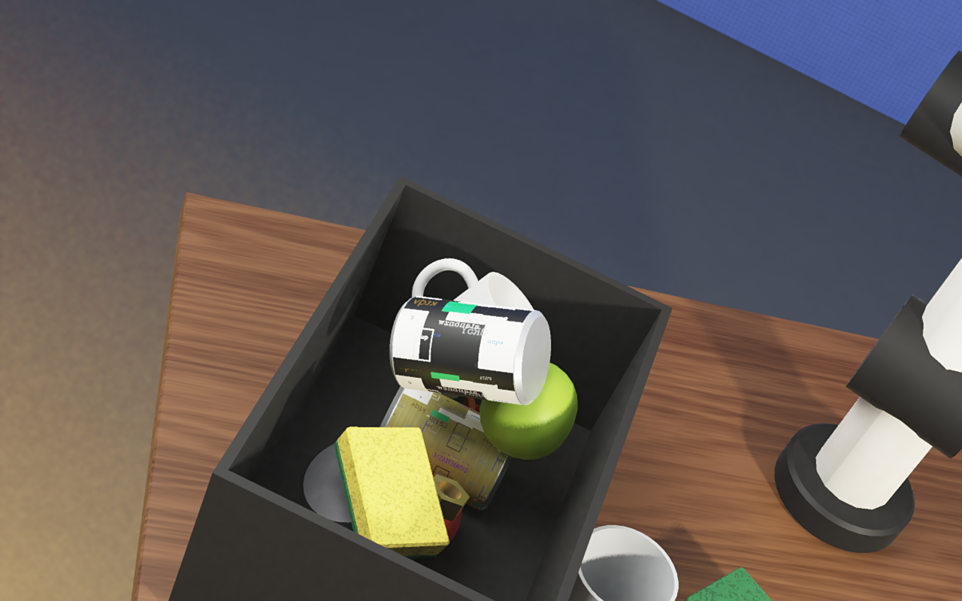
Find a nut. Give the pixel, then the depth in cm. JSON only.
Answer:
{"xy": [450, 496], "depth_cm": 128.1}

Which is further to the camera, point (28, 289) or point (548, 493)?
point (28, 289)

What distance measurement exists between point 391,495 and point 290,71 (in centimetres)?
195.8

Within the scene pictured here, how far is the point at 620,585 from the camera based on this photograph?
4.271 ft

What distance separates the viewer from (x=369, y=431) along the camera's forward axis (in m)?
1.232

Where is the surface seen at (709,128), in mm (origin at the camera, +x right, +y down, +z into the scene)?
(482, -363, 3388)

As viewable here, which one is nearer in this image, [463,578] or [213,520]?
[213,520]

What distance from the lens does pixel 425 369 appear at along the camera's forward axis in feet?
4.082

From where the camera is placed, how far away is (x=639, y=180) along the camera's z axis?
3.180 m

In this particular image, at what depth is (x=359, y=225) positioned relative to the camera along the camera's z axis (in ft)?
9.252

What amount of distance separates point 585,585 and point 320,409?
307 millimetres

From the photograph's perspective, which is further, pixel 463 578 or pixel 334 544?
pixel 463 578

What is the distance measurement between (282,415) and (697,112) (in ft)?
7.418

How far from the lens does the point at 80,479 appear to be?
2.264 metres

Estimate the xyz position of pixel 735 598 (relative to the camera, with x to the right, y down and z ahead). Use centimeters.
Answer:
(21.4, 25.1, 135.5)

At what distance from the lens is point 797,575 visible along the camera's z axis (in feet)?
4.756

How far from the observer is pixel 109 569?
217.9cm

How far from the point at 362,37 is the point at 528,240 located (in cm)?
190.6
